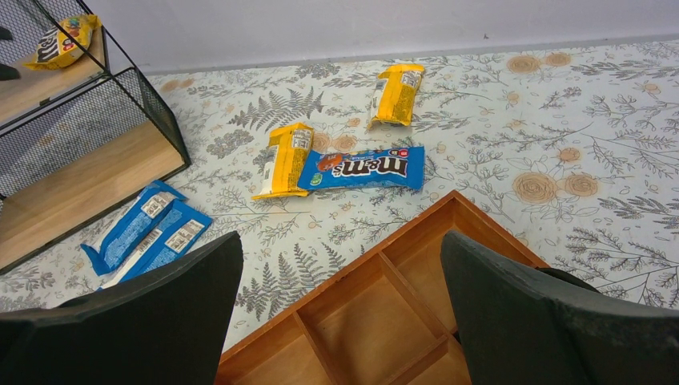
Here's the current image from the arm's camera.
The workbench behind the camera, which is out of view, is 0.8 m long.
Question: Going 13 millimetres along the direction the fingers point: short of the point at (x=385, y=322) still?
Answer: Yes.

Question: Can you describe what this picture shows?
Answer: A gripper's dark fingers are over a table with a floral-patterned cover, where yellow and blue snack packets lie near a divided wooden box and a black mesh rack with wooden shelves.

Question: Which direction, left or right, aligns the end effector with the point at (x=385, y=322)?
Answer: right

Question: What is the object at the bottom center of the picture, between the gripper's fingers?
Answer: A wooden box with compartments.

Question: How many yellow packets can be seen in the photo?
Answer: There are three yellow packets.

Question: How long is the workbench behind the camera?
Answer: The workbench behind the camera is 0.8 m long.

